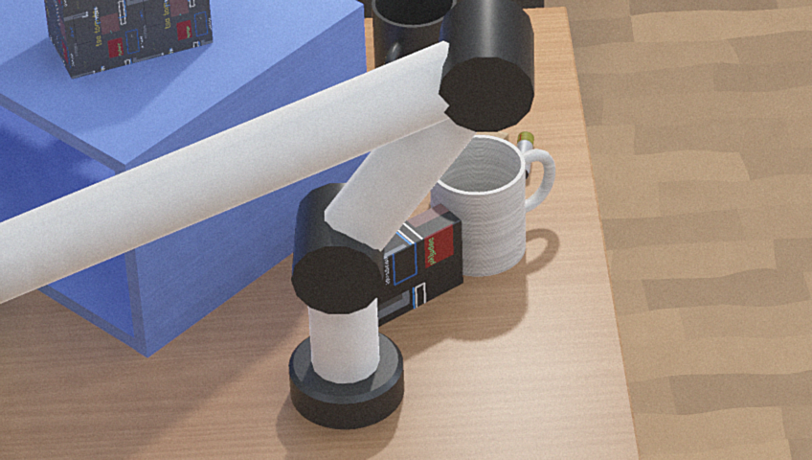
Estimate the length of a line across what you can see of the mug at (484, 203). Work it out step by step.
Actual size ≈ 10.0 cm
Edge pixels: (462, 256), (510, 143)
Apparent size = √((510 − 462)² + (256 − 143)²) = 123 px
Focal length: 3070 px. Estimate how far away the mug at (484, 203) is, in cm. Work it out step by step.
Depth = focal length × actual size / apparent size = 3070 × 10.0 / 123 = 249.6 cm
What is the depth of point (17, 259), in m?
2.133
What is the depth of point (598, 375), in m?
2.397
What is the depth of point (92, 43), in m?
2.373
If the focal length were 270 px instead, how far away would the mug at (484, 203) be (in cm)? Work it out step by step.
Depth = focal length × actual size / apparent size = 270 × 10.0 / 123 = 22.0 cm
